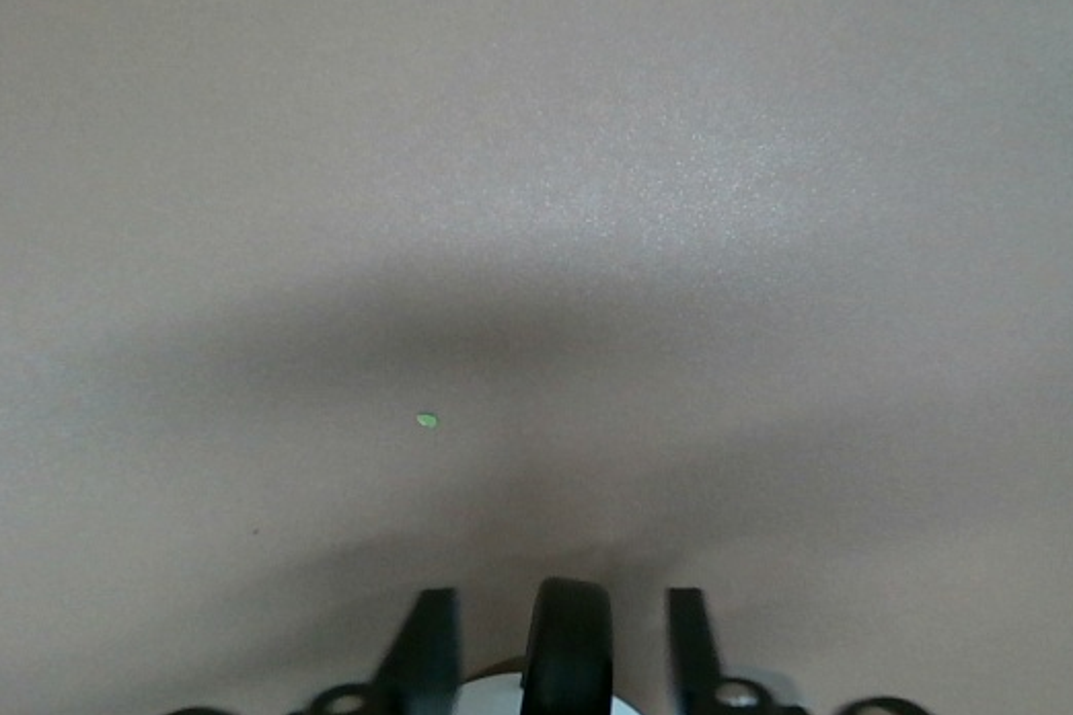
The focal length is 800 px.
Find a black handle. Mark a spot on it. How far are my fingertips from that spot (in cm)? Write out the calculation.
Where the fingertips would meet: at (561, 629), depth: about 16.4 cm
Black handle: at (566, 687), depth: about 15.2 cm
Forward = object depth - fingertip depth = 15.2 - 16.4 = -1.2 cm
Right of the fingertips: about 0.2 cm
Down from the fingertips: about 0.7 cm
Distance = sqrt(forward^2 + right^2 + down^2) = sqrt((-1.2)^2 + 0.2^2 + 0.7^2) = 1.4 cm
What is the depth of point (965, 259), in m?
0.206
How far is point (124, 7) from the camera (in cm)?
19.5
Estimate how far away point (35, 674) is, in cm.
20.7
